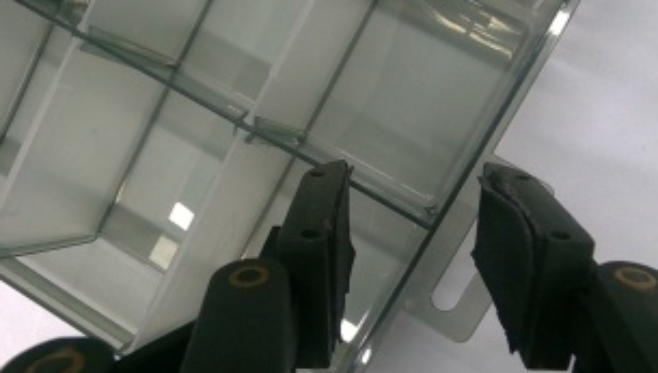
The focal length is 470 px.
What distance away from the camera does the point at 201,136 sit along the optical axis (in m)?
0.156

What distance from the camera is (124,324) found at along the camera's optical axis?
16.6cm

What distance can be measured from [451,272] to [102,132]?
0.365 feet

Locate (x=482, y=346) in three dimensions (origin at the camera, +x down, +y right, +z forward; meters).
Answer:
(0.048, 0.046, 0.136)

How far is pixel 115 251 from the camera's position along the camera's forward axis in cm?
16.5

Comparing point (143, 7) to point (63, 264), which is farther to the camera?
point (63, 264)

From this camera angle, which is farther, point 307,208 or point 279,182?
point 279,182

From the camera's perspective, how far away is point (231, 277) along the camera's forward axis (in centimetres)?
7.2

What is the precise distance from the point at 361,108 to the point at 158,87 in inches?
2.58

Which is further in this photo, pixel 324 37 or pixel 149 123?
pixel 149 123

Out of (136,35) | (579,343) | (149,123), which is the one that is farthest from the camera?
(149,123)

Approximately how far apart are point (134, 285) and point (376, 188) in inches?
3.49

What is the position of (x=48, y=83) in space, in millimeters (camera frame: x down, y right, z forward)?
(-35, -95, 171)

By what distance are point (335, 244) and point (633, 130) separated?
3.93 inches

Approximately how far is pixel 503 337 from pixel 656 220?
0.055 meters

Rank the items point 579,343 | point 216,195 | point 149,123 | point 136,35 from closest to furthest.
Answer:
point 579,343 < point 216,195 < point 136,35 < point 149,123

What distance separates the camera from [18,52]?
165mm

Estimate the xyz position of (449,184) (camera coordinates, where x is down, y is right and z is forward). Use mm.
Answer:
(-1, 36, 136)

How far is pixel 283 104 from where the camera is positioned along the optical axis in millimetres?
121

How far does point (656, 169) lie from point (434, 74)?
0.069 meters

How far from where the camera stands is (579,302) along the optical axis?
0.222 ft

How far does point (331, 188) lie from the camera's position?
91 millimetres

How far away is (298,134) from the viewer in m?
0.142
